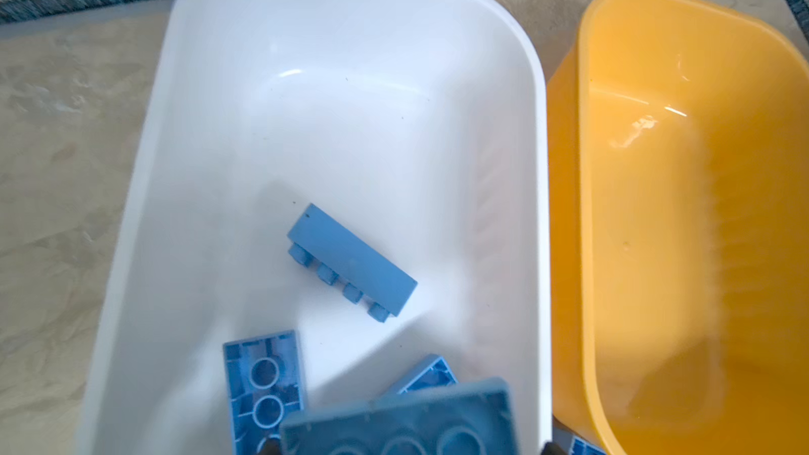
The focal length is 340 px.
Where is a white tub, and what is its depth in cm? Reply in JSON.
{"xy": [346, 91], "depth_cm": 20.8}
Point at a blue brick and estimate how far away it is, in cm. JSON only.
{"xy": [353, 264], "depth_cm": 16.1}
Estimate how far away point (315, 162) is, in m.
0.20
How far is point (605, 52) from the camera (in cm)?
22.6
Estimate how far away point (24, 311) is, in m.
0.16
